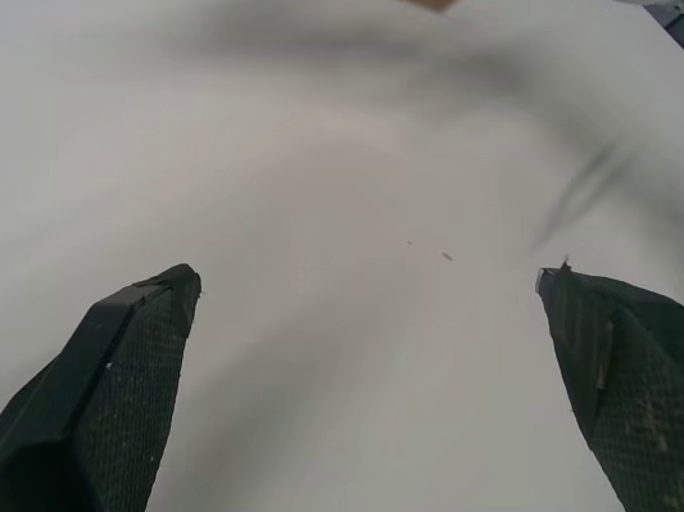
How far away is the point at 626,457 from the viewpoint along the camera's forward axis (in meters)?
0.07

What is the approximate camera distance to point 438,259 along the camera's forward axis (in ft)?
0.85

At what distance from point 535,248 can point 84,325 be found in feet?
0.92

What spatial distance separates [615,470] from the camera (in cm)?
7.8

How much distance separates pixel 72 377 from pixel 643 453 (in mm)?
76

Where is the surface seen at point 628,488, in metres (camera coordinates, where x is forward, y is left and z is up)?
(0.075, -0.041, -0.034)

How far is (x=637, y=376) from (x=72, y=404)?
74mm

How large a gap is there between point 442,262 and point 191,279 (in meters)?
0.17

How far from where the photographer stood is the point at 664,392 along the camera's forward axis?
0.07 m

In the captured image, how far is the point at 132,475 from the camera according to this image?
0.232 ft

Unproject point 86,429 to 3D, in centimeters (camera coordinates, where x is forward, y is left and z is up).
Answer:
(6.0, 3.1, -2.1)

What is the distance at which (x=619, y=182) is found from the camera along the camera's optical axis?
395mm

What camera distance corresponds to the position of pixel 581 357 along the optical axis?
0.09 meters

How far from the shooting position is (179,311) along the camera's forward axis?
0.09m

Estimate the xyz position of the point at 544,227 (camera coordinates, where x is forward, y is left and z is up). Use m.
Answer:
(0.322, -0.128, 0.018)

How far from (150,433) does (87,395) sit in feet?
0.07

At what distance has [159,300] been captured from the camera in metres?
0.08
